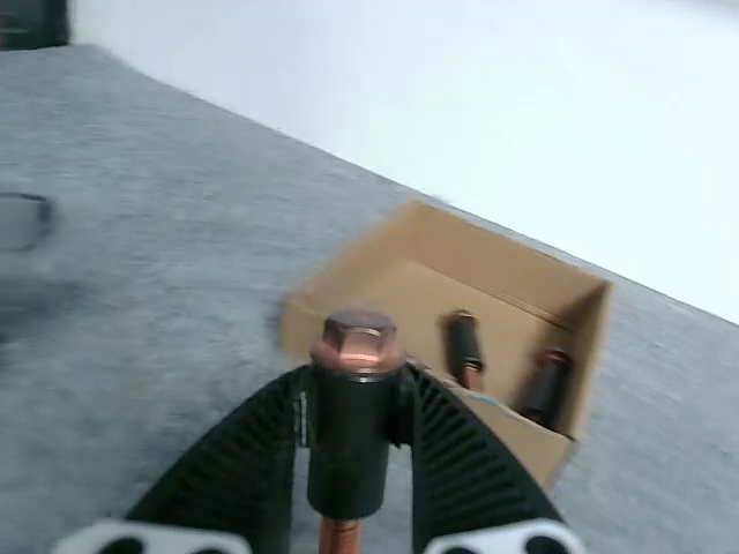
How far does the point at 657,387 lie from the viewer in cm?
33.5

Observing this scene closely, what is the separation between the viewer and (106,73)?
1.963ft

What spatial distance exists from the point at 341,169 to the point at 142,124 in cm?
19.6

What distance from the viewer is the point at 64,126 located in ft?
1.533

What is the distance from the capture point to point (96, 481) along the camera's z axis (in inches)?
8.37

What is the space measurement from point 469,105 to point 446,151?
4.7cm

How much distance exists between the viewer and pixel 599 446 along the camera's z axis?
0.284m

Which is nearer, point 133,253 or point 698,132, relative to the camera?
point 133,253

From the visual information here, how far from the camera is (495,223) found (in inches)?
19.23

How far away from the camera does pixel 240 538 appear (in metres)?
0.076

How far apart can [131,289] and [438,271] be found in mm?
207

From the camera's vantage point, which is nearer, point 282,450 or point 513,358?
point 282,450

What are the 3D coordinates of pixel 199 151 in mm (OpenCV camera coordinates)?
(-170, -116, 482)

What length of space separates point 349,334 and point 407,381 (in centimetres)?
1.8

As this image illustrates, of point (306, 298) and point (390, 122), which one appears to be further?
point (390, 122)

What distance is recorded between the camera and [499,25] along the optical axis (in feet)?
1.346

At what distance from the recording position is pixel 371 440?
12.1 cm

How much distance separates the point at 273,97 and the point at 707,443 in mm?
483

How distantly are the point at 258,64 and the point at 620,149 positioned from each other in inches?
14.15

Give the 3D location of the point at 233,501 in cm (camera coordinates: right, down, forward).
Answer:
(-2.4, 3.5, 8.3)

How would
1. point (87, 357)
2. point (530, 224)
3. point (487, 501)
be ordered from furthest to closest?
1. point (530, 224)
2. point (87, 357)
3. point (487, 501)

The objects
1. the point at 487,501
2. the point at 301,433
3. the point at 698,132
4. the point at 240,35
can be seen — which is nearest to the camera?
the point at 487,501

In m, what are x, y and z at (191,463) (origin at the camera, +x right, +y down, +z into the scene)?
(-0.033, 0.031, 0.089)
